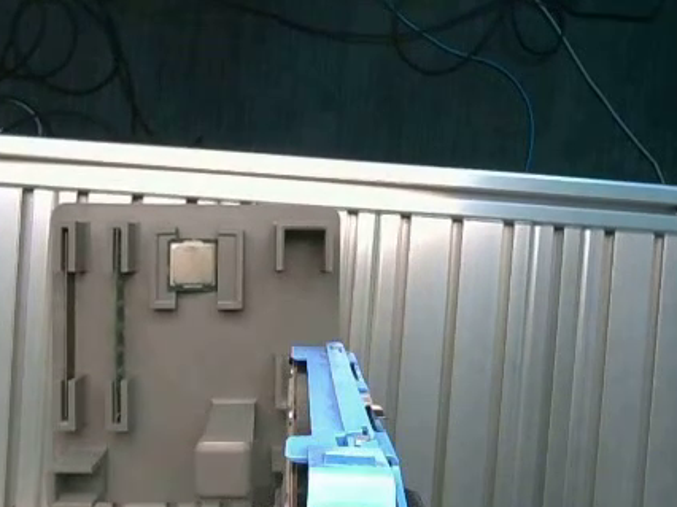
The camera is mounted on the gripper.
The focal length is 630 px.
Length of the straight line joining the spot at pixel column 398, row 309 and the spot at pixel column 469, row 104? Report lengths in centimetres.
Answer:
92.9 centimetres
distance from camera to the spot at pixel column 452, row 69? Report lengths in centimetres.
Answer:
129.9 centimetres
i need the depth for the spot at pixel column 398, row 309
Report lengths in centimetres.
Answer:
46.9 centimetres
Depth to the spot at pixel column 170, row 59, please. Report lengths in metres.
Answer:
1.247 metres
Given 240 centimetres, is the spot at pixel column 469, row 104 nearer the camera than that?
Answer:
yes
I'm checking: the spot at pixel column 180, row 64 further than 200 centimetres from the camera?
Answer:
no
